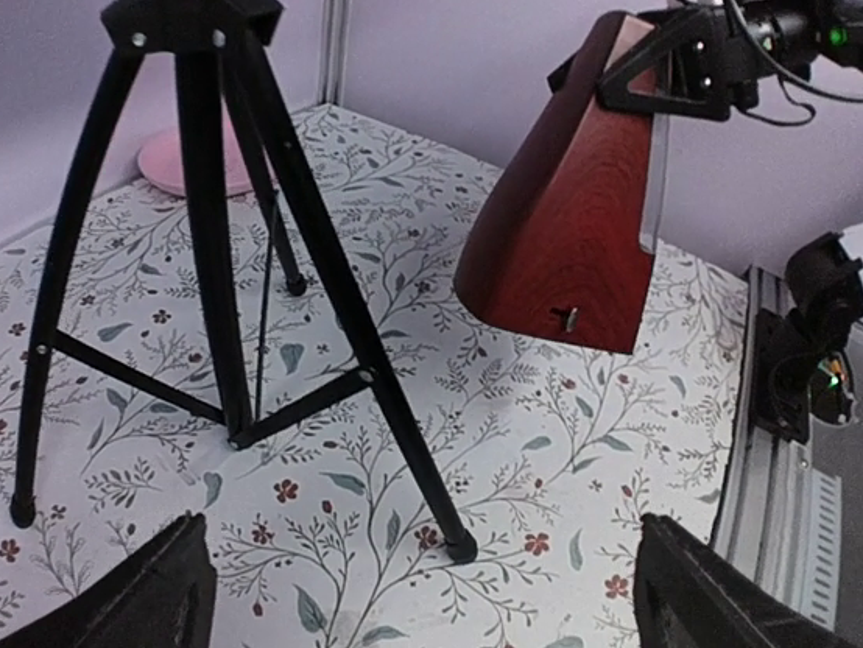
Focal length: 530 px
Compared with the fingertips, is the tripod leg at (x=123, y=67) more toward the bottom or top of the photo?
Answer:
Top
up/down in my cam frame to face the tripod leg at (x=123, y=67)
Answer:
Up
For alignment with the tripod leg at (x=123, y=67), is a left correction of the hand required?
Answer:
Yes
